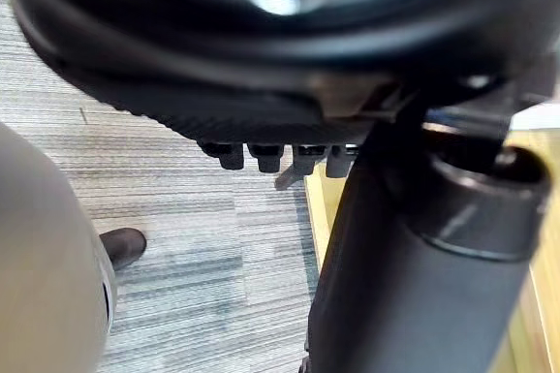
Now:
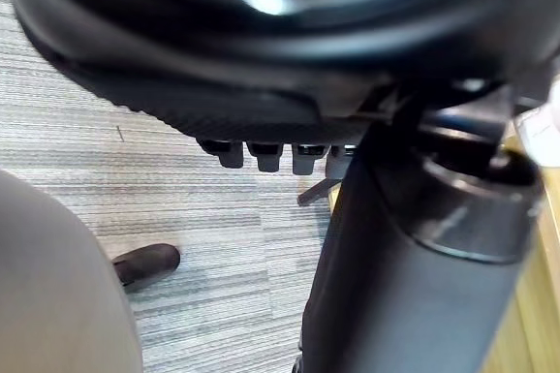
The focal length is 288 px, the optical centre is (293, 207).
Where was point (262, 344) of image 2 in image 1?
[235, 331]
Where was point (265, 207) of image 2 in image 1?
[240, 192]
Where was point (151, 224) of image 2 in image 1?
[116, 209]
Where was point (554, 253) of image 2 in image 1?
hidden
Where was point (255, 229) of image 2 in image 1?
[228, 214]
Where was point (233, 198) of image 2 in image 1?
[205, 182]
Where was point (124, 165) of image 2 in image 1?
[87, 148]
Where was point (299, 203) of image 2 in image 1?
[276, 187]
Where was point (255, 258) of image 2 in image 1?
[229, 243]
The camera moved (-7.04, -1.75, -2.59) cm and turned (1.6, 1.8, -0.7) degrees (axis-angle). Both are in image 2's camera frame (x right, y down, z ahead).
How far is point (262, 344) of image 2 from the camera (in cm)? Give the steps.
In image 1: (235, 331)
Lens distortion: small
Corrected for the turn = (235, 331) rotated by (-1.6, -1.8, 0.7) degrees = (223, 341)
Disparity in x = 223 - 262 = -39 px
Pixels from centre = 223 - 293 = -70 px
Depth = (focal length · move right - pixels from centre · move ahead) / disparity = (288 · (-7.04) - (-70) · (-2.59)) / (-39) = (-2027.52 - 181.3) / (-39) = -2208.82 / (-39) = 56.6 cm
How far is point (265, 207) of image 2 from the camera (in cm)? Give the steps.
In image 1: (240, 192)
Lens distortion: small
Corrected for the turn = (240, 192) rotated by (-1.6, -1.8, 0.7) degrees = (231, 199)
Disparity in x = 231 - 265 = -34 px
Pixels from centre = 231 - 293 = -62 px
Depth = (focal length · move right - pixels from centre · move ahead) / disparity = (288 · (-7.04) - (-62) · (-2.59)) / (-34) = (-2027.52 - 160.58) / (-34) = -2188.1 / (-34) = 64.4 cm
